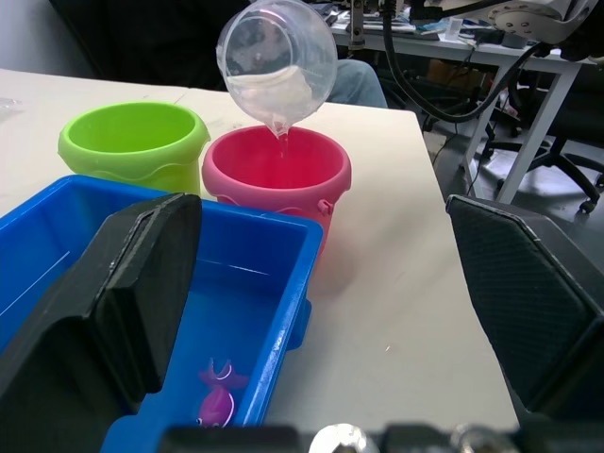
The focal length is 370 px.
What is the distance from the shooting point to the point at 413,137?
1.818 ft

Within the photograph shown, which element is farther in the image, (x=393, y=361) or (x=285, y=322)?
(x=393, y=361)

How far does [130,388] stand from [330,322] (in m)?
0.217

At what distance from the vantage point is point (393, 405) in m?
0.224

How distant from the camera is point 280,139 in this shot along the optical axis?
318mm

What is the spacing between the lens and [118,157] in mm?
264

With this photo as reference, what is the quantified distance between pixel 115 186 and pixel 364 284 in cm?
20.2

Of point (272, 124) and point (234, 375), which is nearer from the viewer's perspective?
point (234, 375)

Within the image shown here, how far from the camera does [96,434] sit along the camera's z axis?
0.062 metres

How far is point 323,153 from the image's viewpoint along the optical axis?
308 mm

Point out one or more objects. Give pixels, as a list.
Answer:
- cup (276,61)

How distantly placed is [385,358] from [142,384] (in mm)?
212

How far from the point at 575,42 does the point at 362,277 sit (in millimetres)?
259

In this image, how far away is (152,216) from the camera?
0.071 meters

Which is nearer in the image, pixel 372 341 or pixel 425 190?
pixel 372 341

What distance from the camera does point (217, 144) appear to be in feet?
0.928

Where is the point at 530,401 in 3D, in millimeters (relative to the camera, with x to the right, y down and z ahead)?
(42, 33, 67)

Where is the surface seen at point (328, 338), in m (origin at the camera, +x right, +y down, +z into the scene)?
(0.018, 0.080, 0.258)
